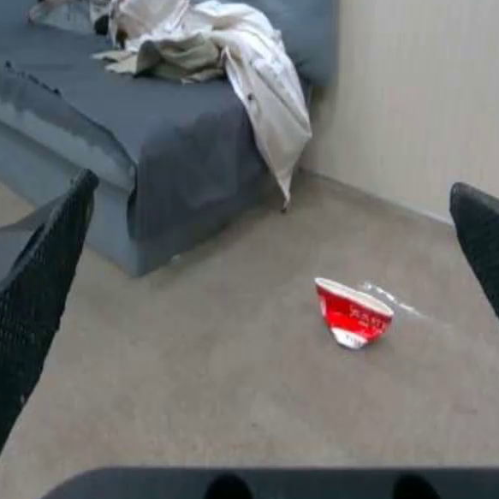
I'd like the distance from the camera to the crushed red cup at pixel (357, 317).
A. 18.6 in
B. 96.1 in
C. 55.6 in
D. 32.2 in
D.
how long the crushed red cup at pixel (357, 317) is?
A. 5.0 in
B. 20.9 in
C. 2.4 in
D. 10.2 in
A.
